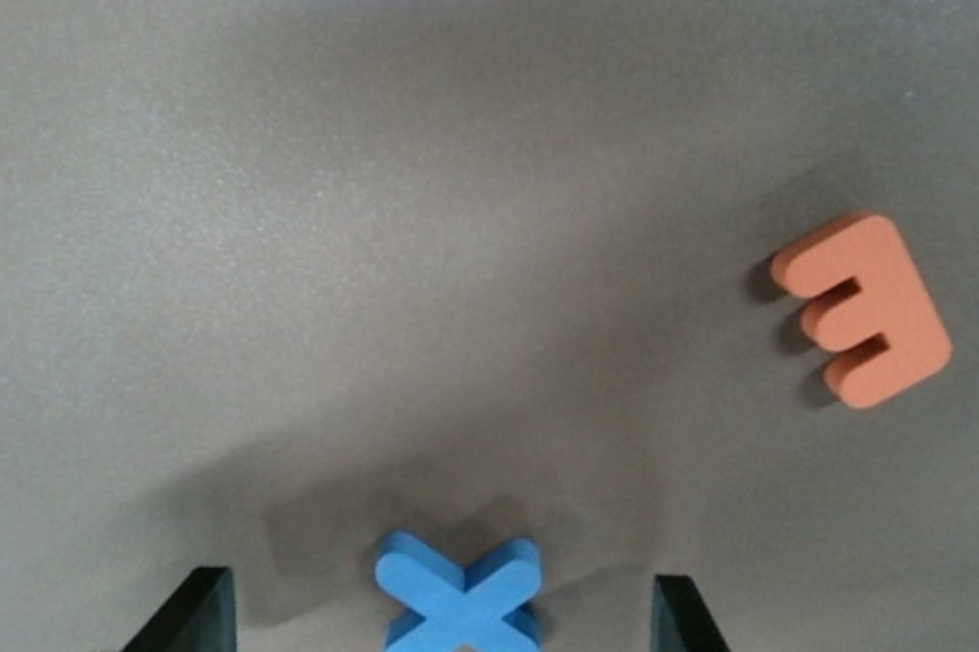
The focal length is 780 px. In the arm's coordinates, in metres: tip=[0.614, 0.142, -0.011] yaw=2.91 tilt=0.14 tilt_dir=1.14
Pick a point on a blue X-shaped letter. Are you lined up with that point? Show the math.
Blue X-shaped letter: pixel (474, 606)
Spot straight below the gripper: (442, 617)
Gap right in the image ≈ 0.008 m
Gap up in the image ≈ 0.011 m
Image right, in the arm's axes = (cos(yaw), sin(yaw)) = (cos(2.91), sin(2.91)) = (-0.973, 0.230)
Image up, in the arm's axes = (-sin(yaw), cos(yaw)) = (-0.230, -0.973)
Move = gap right · image right + gap up · image up = 0.008 · (-0.973, 0.230) + 0.011 · (-0.230, -0.973) = (-0.010, -0.009) m
Target = tip + move = (0.614, 0.142) + (-0.010, -0.009) = (0.604, 0.133) m
Distance to move = √((-0.010)² + (-0.009)²) = 0.013 m
Lined up (within 0.02 m)? 0.013 < 0.02, so yes
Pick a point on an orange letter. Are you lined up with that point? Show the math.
Orange letter: pixel (871, 313)
Spot straight below the gripper: (442, 617)
Gap right in the image ≈ 0.078 m
Gap up in the image ≈ 0.068 m
Image right, in the arm's axes = (cos(yaw), sin(yaw)) = (cos(2.91), sin(2.91)) = (-0.973, 0.230)
Image up, in the arm's axes = (-sin(yaw), cos(yaw)) = (-0.230, -0.973)
Move = gap right · image right + gap up · image up = 0.078 · (-0.973, 0.230) + 0.068 · (-0.230, -0.973) = (-0.092, -0.048) m
Target = tip + move = (0.614, 0.142) + (-0.092, -0.048) = (0.522, 0.094) m
Distance to move = √((-0.092)² + (-0.048)²) = 0.104 m
Lined up (within 0.02 m)? 0.104 ≥ 0.02, so no
